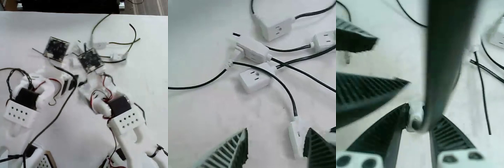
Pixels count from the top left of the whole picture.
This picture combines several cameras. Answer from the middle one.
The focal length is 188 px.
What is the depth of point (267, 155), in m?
0.253
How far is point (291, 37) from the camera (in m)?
0.327
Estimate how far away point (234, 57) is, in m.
0.293
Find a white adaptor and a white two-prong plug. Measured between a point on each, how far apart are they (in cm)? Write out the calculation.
White adaptor: pixel (250, 47), depth ≈ 28.4 cm
White two-prong plug: pixel (296, 135), depth ≈ 25.4 cm
Difference in the image plane ≈ 14.2 cm
Depth difference = 28.4 − 25.4 = 3.0 cm
Straight-line distance = √(difference in the image plane² + depth difference²) = √(14.2² + 3.0²) = 14.5 cm
